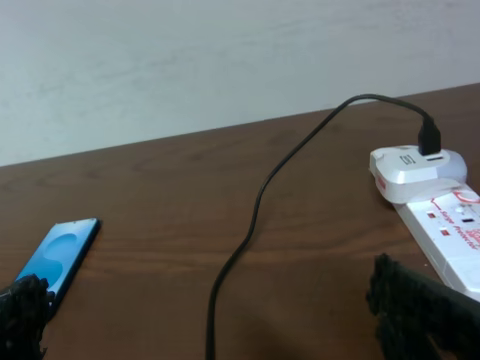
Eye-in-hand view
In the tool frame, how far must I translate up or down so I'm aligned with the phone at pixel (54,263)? It's 179 millimeters down.
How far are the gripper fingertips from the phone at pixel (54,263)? I estimate 339 millimeters.
